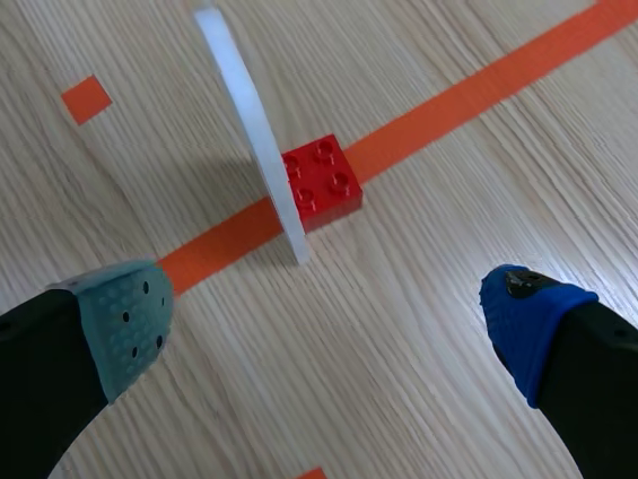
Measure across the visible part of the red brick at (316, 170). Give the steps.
True span ≈ 3.4 cm
Edges: (306, 145), (336, 218)
Span in the image = √((336 - 306)² + (218 - 145)²) = 79 px
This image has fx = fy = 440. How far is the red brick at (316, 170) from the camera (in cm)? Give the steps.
Depth = focal length · true span / span in the image = 440 · 3.4 / 79 = 18.9 cm
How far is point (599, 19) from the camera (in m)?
0.227
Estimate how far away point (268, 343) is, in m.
0.199
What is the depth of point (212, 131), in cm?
21.7
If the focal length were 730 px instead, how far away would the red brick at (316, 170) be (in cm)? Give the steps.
Depth = focal length · true span / span in the image = 730 · 3.4 / 79 = 31.4 cm
